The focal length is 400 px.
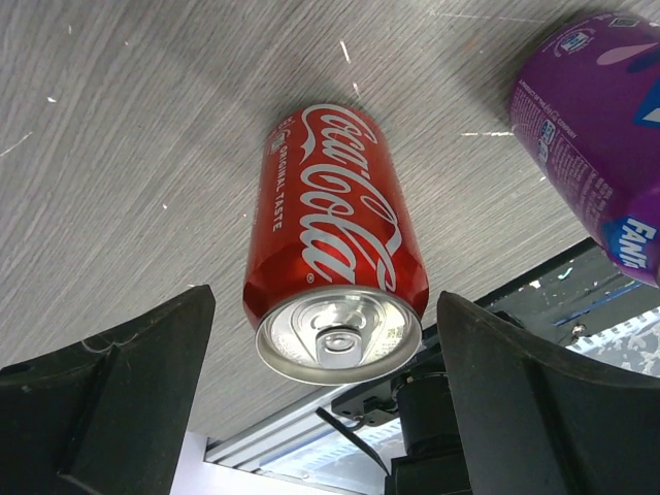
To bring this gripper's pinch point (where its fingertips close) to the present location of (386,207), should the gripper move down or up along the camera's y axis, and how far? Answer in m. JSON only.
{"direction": "up", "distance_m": 0.031}

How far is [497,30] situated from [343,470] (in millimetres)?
554

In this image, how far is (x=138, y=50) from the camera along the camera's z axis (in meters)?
0.17

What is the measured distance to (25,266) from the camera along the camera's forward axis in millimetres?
260

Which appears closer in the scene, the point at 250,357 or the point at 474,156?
the point at 474,156

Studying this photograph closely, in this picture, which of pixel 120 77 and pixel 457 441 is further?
pixel 457 441

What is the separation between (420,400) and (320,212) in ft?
0.86

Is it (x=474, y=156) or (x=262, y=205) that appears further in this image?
(x=474, y=156)

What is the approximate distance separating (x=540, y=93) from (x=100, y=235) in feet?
0.81

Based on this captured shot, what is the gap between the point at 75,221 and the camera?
237 millimetres

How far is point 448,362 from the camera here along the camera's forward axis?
0.13 m

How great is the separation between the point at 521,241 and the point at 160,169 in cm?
22.6

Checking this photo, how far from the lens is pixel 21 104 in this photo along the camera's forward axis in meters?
0.19

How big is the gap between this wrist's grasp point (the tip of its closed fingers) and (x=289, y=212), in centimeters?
3.6

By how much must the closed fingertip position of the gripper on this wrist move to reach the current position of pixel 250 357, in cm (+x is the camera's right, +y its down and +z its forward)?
(-6.7, 7.6, 20.0)

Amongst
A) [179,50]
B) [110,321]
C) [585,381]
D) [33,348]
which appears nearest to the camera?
[585,381]

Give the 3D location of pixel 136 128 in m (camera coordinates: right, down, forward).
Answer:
(-0.095, -0.060, 0.198)

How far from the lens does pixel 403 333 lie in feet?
0.43

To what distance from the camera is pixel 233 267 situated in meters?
0.27

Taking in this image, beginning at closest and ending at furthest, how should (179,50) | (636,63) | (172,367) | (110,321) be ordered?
(172,367) → (636,63) → (179,50) → (110,321)

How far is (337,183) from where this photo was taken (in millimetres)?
138

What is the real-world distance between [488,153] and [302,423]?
351 mm

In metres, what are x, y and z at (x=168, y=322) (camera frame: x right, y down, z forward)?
(-0.043, 0.019, 0.108)

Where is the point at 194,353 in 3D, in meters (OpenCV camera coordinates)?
(-0.043, 0.033, 0.129)

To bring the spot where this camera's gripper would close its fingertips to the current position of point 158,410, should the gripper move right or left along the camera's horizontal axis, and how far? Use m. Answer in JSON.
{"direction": "left", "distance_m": 0.041}

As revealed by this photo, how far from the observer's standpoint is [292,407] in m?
0.42

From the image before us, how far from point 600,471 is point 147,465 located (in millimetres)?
94
